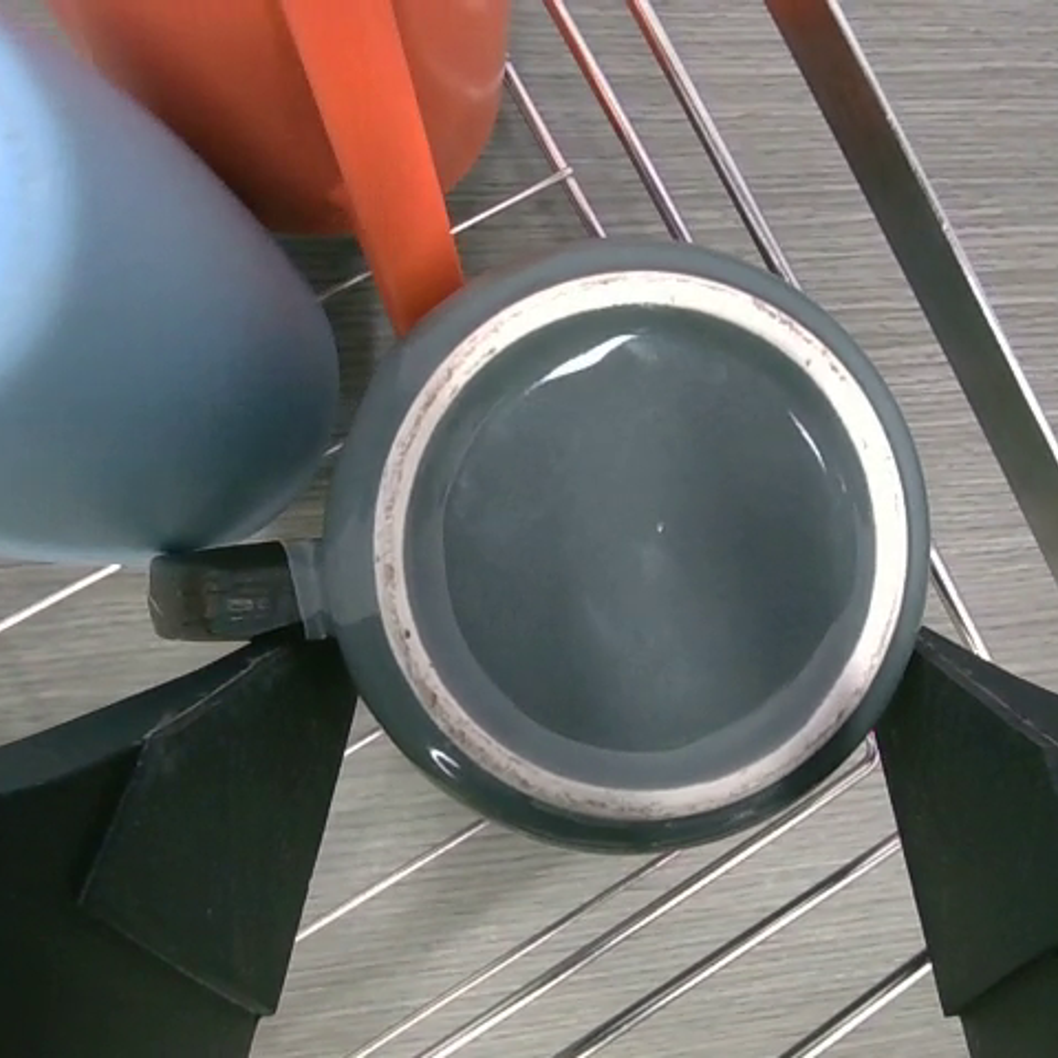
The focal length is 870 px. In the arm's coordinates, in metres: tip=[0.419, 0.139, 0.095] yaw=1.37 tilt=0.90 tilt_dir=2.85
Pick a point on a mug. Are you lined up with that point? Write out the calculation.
Mug: pixel (613, 574)
Going straight down, the gripper lands at: (608, 632)
Offset right in the image ≈ -0.003 m
Offset up in the image ≈ 0.012 m
Image right, in the arm's axes = (cos(yaw), sin(yaw)) = (cos(1.37), sin(1.37)) = (0.199, 0.980)
Image up, in the arm's axes = (-sin(yaw), cos(yaw)) = (-0.980, 0.199)
Move = offset right · image right + offset up · image up = -0.003 · (0.199, 0.980) + 0.012 · (-0.980, 0.199) = (-0.012, -0.001) m
Goal = tip + move = (0.419, 0.139) + (-0.012, -0.001) = (0.407, 0.138) m
Length of the move = √((-0.012)² + (-0.001)²) = 0.012 m
Lined up (within 0.02 m)? 0.012 < 0.02, so yes
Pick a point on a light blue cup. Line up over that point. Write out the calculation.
Light blue cup: pixel (128, 358)
Going straight down, the gripper lands at: (608, 632)
Offset right in the image ≈ -0.057 m
Offset up in the image ≈ 0.034 m
Image right, in the arm's axes = (cos(yaw), sin(yaw)) = (cos(1.37), sin(1.37)) = (0.199, 0.980)
Image up, in the arm's axes = (-sin(yaw), cos(yaw)) = (-0.980, 0.199)
Move = offset right · image right + offset up · image up = -0.057 · (0.199, 0.980) + 0.034 · (-0.980, 0.199) = (-0.045, -0.049) m
Goal = tip + move = (0.419, 0.139) + (-0.045, -0.049) = (0.374, 0.090) m
Length of the move = √((-0.045)² + (-0.049)²) = 0.067 m
Lined up before the move (within 0.02 m)? 0.067 ≥ 0.02, so no
